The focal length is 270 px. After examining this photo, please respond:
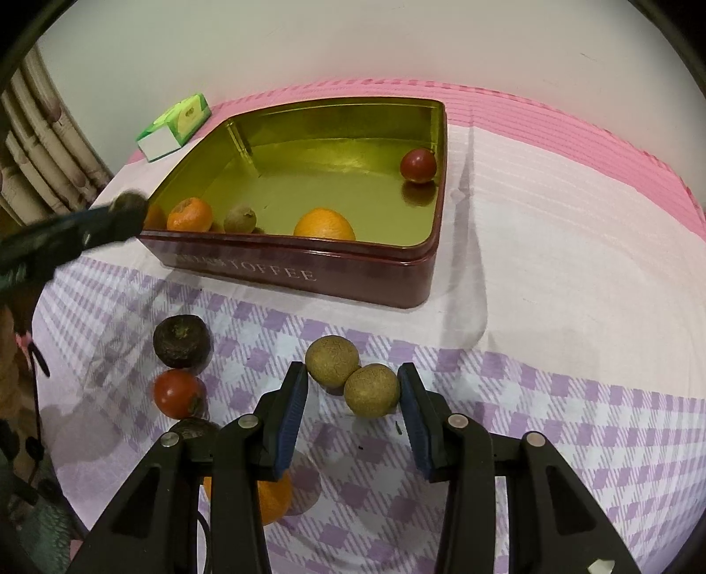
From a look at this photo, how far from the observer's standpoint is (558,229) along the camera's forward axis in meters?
0.157

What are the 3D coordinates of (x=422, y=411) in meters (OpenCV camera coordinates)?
(0.023, 0.036, 0.082)

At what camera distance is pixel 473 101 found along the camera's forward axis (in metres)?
0.262

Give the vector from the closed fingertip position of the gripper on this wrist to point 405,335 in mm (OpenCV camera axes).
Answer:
(27, -18, 13)

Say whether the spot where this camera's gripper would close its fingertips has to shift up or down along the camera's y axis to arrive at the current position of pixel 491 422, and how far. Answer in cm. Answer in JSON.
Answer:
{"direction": "down", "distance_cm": 2.0}

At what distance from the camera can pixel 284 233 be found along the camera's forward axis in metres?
0.191

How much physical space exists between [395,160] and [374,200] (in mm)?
55

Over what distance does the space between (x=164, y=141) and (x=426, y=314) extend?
48.9cm

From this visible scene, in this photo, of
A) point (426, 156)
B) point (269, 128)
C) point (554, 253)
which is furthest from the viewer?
point (269, 128)

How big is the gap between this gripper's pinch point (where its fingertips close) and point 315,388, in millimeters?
24

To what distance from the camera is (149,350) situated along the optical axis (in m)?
0.164

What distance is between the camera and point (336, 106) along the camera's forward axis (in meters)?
0.207

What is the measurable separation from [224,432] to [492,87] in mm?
484

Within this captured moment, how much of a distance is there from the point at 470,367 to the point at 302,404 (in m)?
0.080

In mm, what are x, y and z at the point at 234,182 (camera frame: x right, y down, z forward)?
(-119, -120, 240)

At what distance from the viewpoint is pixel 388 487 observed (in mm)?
107

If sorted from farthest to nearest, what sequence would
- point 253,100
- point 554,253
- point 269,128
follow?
point 253,100
point 269,128
point 554,253

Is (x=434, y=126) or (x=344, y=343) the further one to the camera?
(x=434, y=126)

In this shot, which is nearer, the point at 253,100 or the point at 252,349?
the point at 252,349

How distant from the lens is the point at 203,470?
6.3 centimetres

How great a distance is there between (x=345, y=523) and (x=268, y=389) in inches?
3.30

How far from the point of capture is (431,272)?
12.9cm

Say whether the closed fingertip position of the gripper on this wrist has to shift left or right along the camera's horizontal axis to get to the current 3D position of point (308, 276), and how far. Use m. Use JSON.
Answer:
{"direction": "left", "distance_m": 0.025}

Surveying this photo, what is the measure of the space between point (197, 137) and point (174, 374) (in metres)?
0.426

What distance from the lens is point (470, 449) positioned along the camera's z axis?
0.063 meters

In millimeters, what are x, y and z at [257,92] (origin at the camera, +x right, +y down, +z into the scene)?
(-181, -400, 386)

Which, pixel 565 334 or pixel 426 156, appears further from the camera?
pixel 426 156
